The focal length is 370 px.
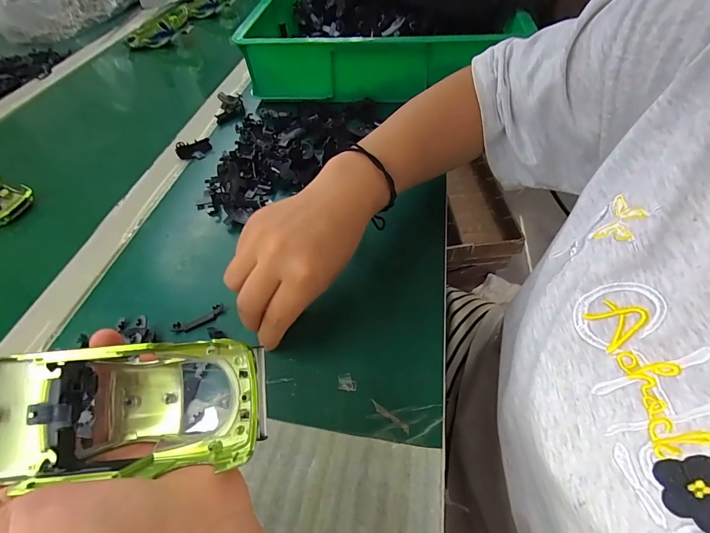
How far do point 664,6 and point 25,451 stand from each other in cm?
38.5

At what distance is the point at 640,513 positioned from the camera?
153mm

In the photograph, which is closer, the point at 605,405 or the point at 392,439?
the point at 605,405

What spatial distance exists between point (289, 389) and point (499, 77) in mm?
294

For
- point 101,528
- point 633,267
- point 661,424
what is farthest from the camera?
point 633,267

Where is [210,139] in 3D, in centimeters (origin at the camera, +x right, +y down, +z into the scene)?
(-18.0, -15.8, 46.2)

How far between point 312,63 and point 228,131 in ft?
0.44

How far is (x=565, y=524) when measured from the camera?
192 mm

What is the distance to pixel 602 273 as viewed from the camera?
0.20 meters

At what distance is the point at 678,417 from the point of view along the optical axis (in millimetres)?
167

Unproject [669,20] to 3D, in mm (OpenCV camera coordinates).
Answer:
(170, -133, 201)

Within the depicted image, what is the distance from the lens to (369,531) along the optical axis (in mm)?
199

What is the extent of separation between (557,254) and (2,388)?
1.050 ft

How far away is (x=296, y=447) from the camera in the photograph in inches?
9.12

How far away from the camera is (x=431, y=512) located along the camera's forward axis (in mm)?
206

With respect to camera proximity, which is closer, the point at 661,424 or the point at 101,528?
the point at 101,528

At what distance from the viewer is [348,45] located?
43.5cm

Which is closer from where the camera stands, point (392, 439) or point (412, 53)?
point (392, 439)

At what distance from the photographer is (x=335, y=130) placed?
16.94 inches

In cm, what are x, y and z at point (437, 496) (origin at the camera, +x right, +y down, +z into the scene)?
(4.7, 13.0, 21.0)

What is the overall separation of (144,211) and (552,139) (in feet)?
1.27

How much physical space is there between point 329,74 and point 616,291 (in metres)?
0.41

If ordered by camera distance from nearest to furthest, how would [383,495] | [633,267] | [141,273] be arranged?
1. [633,267]
2. [383,495]
3. [141,273]
